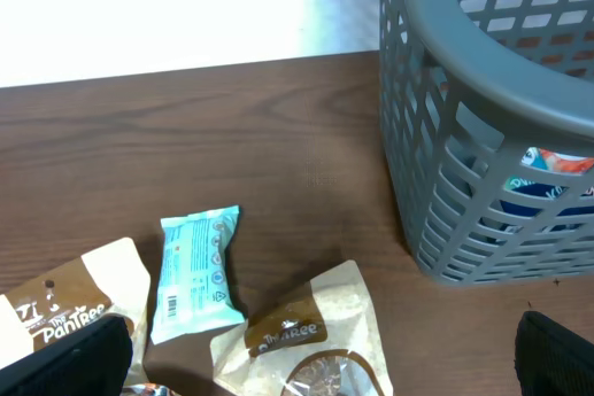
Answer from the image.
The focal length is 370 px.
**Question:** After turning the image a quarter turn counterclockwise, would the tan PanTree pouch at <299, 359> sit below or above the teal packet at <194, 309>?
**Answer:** above

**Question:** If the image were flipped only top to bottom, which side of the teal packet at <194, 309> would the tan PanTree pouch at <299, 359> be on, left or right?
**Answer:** right

